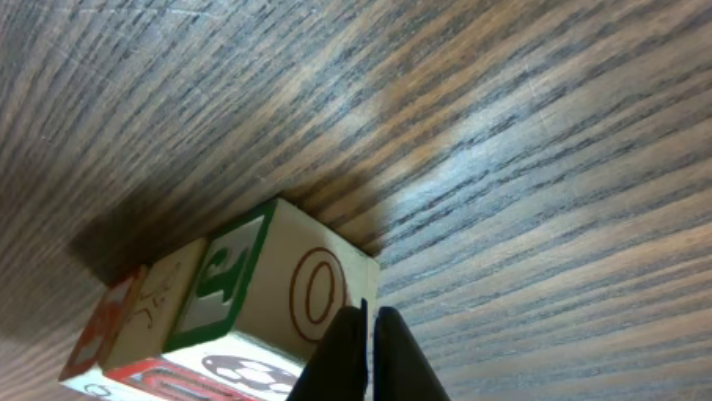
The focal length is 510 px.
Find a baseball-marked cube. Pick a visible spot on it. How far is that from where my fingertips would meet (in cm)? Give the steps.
Where the fingertips would meet: at (368, 330), depth ≈ 9.5 cm
Baseball-marked cube: at (282, 272), depth ≈ 9.8 cm
Forward = object depth − fingertip depth = 9.8 − 9.5 = 0.3 cm
Right of the fingertips ≈ -1.6 cm
Down from the fingertips ≈ -1.0 cm
Distance = √(forward² + right² + down²) = √(0.3² + (-1.6)² + (-1.0)²) = 1.9 cm
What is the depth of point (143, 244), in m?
0.130
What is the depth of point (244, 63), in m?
0.080
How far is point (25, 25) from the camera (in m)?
0.082
